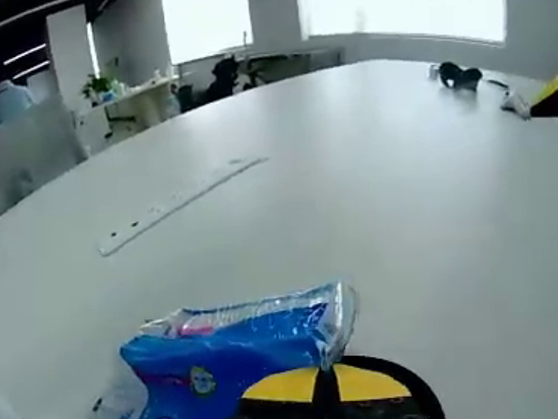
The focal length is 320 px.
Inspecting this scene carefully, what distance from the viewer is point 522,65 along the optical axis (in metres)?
1.50

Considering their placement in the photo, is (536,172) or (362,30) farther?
(362,30)

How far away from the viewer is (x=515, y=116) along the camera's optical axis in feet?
1.94

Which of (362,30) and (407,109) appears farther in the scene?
(362,30)

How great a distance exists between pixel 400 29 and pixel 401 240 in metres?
2.39

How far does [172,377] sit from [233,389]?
1.47 inches

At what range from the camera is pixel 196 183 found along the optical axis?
19.13 inches

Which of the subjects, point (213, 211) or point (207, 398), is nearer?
point (207, 398)

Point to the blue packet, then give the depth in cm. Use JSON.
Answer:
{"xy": [210, 367], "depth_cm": 13.4}

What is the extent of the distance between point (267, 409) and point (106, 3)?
6.83 m

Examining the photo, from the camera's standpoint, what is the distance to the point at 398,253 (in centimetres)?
27.5

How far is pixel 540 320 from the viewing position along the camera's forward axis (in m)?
0.17

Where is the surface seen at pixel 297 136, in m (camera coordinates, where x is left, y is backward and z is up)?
(-0.034, -0.597, 0.139)

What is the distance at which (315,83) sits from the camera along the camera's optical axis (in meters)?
1.09

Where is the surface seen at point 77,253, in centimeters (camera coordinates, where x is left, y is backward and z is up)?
(28.1, -37.6, -5.5)

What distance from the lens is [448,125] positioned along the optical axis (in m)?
0.56

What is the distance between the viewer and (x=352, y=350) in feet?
0.66

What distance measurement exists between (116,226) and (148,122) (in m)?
3.72
